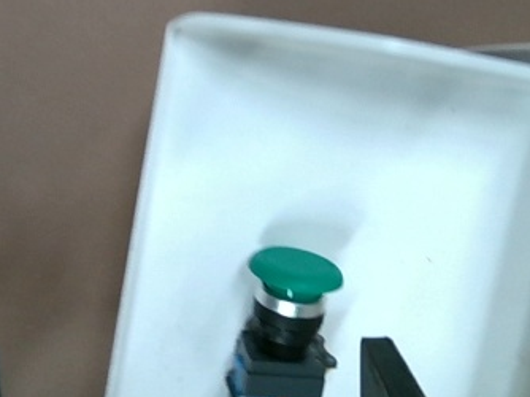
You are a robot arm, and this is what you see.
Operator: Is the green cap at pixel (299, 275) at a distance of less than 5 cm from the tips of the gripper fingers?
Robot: no
